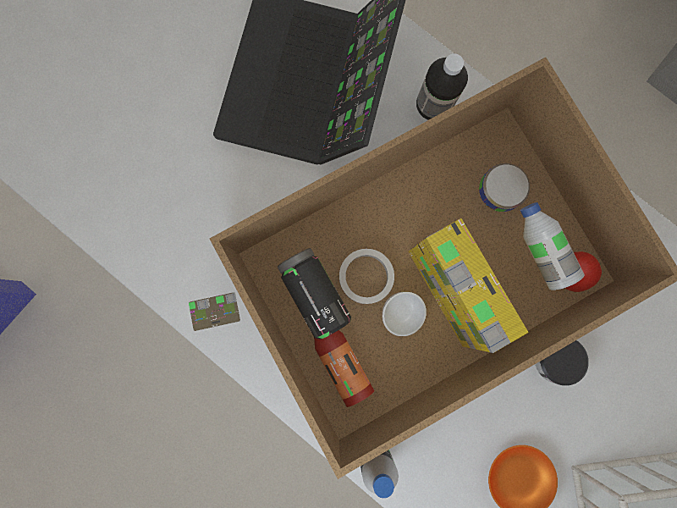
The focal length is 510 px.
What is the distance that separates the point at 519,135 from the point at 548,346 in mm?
417

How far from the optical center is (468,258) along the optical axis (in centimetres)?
77.6

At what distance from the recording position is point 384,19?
84.7 centimetres

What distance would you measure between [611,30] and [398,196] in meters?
1.46

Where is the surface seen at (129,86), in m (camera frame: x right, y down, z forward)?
(-0.397, -0.318, 0.976)

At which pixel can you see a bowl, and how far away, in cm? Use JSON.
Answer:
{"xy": [404, 313], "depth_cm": 92.5}

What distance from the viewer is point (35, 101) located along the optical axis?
97.1 centimetres

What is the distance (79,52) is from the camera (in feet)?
3.22

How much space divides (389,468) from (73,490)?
1377mm

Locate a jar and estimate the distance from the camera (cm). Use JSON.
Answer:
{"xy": [314, 294], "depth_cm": 81.6}

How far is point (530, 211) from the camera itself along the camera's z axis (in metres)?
0.84

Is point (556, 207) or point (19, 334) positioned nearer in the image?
point (556, 207)

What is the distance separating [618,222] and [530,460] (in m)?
0.44

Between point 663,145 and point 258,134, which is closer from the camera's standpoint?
point 258,134

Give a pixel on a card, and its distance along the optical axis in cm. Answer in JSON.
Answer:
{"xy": [214, 311], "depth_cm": 93.0}

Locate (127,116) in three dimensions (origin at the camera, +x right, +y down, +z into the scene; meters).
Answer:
(-0.400, -0.260, 0.970)

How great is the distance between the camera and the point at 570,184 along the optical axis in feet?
2.99

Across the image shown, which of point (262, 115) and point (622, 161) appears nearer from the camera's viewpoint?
point (262, 115)

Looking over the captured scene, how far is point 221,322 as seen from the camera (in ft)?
3.04

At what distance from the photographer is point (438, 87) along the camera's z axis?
0.85 m
